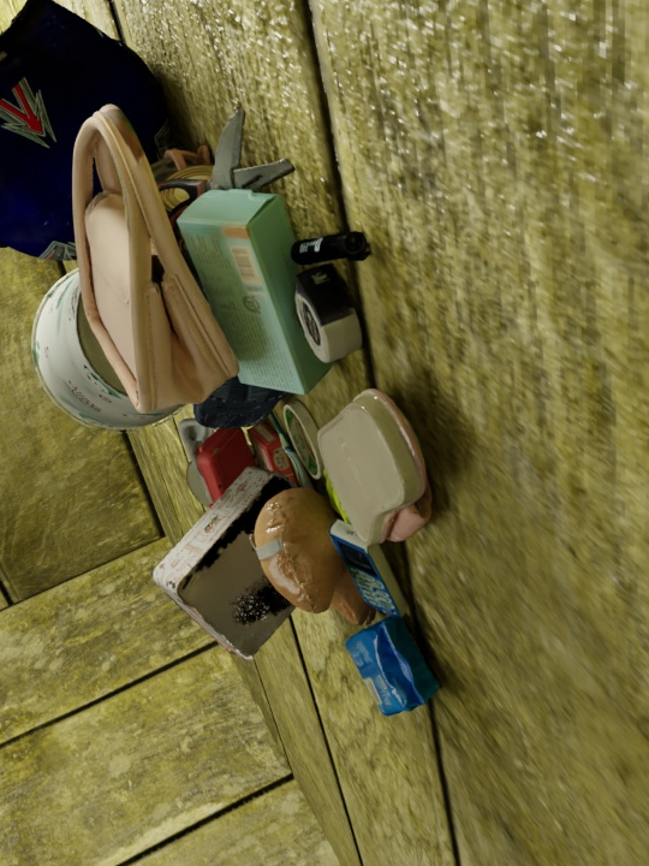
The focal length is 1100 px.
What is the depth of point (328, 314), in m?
0.850
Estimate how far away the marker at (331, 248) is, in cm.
81.9
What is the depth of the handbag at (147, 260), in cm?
91.5
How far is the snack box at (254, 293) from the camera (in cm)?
91.6
